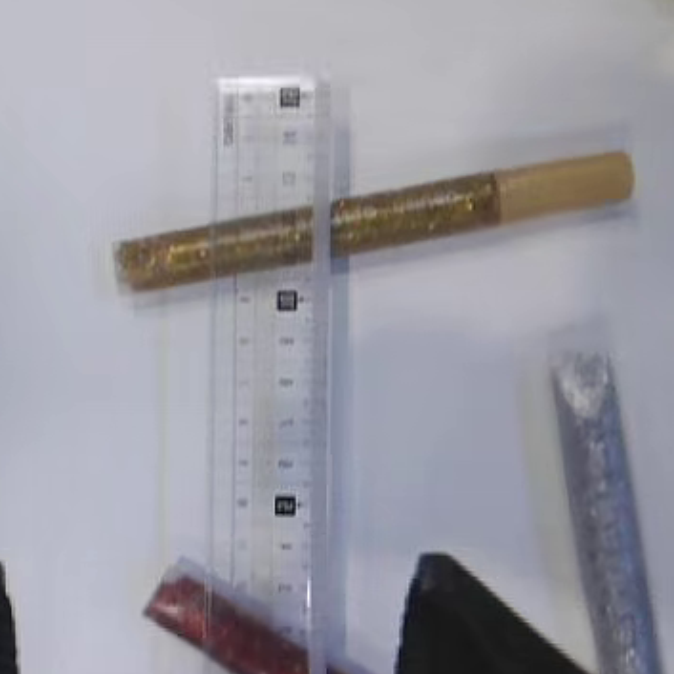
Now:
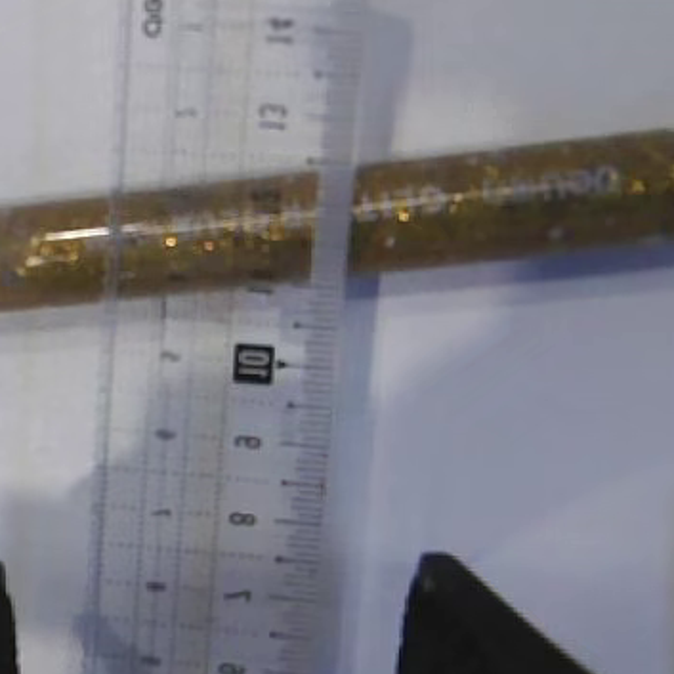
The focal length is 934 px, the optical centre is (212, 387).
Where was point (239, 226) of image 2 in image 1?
[276, 233]
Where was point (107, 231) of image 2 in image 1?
[210, 243]
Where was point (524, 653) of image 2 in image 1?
on the gripper
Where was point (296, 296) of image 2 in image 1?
[307, 266]
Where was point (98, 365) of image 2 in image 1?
[203, 318]
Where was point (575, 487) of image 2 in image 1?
[461, 362]
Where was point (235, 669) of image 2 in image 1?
[287, 463]
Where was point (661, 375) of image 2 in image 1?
[499, 299]
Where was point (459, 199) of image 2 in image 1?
[383, 212]
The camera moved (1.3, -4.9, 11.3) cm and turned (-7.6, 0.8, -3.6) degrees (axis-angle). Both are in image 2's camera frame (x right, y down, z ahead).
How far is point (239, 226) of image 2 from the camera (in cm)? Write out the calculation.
In image 1: (276, 233)
Lens distortion: small
Without the rotation = (276, 233) rotated by (7.6, -0.8, 3.6) degrees = (278, 107)
Disparity in y = 107 - 226 = -119 px
Pixels from centre = 107 - 387 = -280 px
Depth = (focal length * move down - pixels from centre * move ahead) / disparity = (934 * (-4.9) - (-280) * 11.3) / (-119) = (-4576.6 - (-3164)) / (-119) = -1412.6 / (-119) = 11.9 cm
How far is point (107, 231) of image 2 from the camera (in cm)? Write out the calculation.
In image 1: (210, 243)
Lens distortion: small
Without the rotation = (210, 243) rotated by (7.6, -0.8, 3.6) degrees = (210, 113)
Disparity in y = 113 - 231 = -118 px
Pixels from centre = 113 - 387 = -274 px
Depth = (focal length * move down - pixels from centre * move ahead) / disparity = (934 * (-4.9) - (-274) * 11.3) / (-118) = (-4576.6 - (-3096.2)) / (-118) = -1480.4 / (-118) = 12.5 cm
